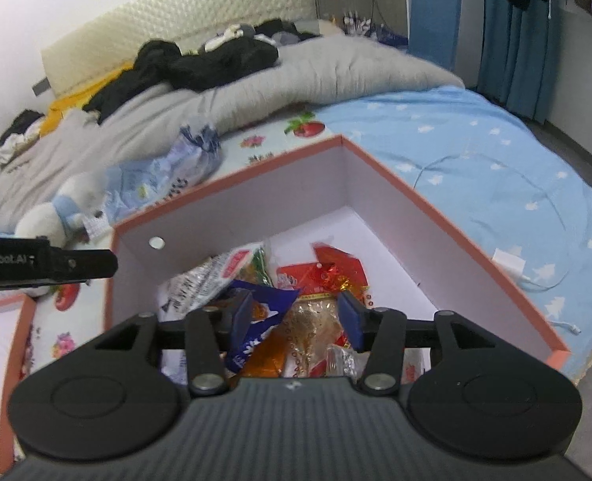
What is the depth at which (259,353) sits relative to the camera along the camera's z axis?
274 millimetres

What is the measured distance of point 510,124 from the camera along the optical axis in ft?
1.768

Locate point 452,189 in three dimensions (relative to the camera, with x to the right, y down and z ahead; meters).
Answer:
(0.249, -0.078, 0.414)

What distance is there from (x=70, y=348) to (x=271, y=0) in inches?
76.54

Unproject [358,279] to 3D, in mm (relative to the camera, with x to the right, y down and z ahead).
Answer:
(71, 45, 332)

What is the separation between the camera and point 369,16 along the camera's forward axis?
60.60 inches

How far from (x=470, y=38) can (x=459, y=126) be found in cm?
173.5

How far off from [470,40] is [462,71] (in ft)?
0.841

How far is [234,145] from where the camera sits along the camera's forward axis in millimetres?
606

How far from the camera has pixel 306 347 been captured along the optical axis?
286 millimetres

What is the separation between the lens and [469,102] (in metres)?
0.591

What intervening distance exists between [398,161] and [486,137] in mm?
238

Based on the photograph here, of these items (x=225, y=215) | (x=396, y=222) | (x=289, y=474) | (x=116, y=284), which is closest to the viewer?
(x=289, y=474)

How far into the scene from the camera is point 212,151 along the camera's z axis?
0.532m

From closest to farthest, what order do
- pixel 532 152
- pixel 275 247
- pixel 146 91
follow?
pixel 275 247 < pixel 532 152 < pixel 146 91

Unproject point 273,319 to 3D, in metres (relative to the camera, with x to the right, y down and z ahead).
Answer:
(-0.020, 0.072, 0.261)

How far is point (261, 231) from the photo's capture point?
39.9 centimetres

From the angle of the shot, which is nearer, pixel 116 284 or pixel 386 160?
pixel 116 284

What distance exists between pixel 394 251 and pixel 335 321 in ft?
0.374

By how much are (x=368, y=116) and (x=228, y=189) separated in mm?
410

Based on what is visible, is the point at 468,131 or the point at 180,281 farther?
the point at 468,131

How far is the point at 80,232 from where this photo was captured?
1.632 ft

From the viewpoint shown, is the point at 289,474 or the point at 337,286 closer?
the point at 289,474
